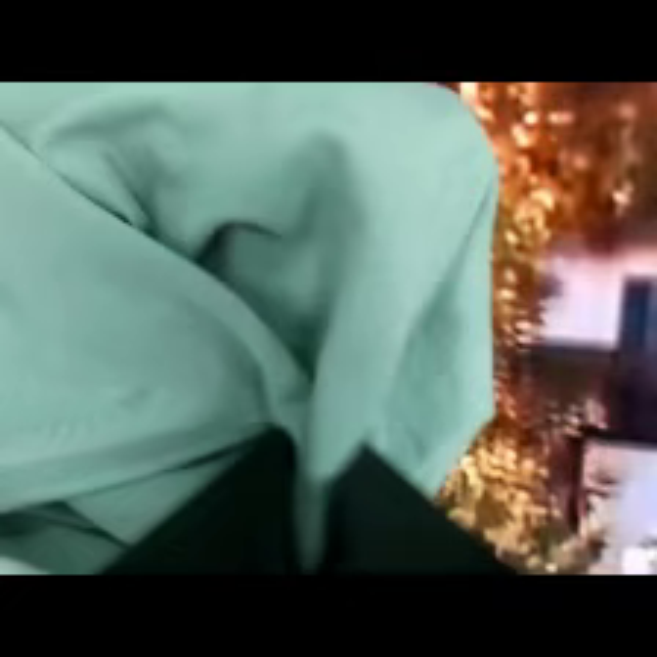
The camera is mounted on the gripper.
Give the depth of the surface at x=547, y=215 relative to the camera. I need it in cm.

19.5 cm

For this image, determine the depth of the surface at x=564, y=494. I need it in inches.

8.3 in

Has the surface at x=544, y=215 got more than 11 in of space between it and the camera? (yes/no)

no

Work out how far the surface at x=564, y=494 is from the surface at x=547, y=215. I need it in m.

0.083 m

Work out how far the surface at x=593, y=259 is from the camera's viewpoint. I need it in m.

0.193 m

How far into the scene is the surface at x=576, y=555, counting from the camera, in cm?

21.2 cm

